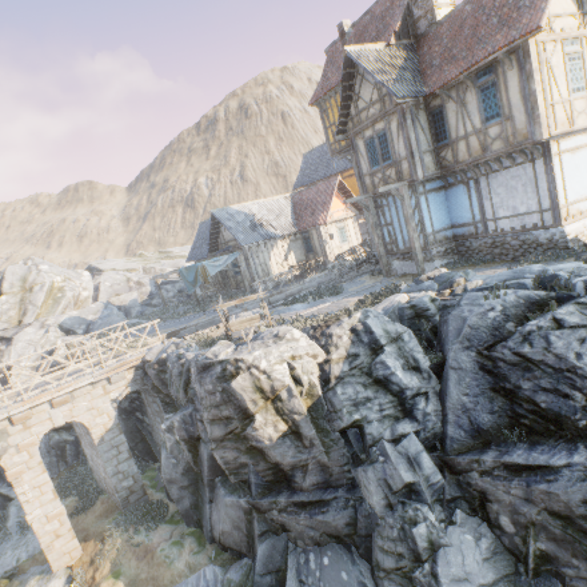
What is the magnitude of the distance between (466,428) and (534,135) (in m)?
9.96

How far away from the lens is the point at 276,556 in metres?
12.8

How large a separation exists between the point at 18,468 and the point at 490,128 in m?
21.2

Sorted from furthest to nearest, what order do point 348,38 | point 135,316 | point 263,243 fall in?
point 135,316
point 263,243
point 348,38

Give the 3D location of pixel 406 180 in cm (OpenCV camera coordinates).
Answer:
(480, -472, 1845)

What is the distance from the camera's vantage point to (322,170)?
1475 inches

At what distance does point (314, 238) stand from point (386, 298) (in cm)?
1800

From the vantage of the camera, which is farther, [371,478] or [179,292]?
[179,292]

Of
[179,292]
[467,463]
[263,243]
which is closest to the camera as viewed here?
[467,463]

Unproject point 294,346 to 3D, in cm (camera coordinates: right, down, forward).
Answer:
(3, 161, 1264)

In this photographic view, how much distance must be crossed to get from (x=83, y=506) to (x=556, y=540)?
63.3ft

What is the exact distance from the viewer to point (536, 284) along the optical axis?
11657mm

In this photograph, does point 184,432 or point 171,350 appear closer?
point 184,432

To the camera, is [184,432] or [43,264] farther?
[43,264]

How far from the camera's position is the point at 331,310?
1706 cm

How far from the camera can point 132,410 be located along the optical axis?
2149cm

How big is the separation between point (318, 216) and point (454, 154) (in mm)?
14918

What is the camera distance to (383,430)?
11232 millimetres

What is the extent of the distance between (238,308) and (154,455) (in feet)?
30.1

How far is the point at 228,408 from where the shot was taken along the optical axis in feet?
42.9

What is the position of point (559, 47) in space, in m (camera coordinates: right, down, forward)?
(8.68, -7.96, 14.38)

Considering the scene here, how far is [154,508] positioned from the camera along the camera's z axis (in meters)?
17.6

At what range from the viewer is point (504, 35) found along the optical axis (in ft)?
46.5
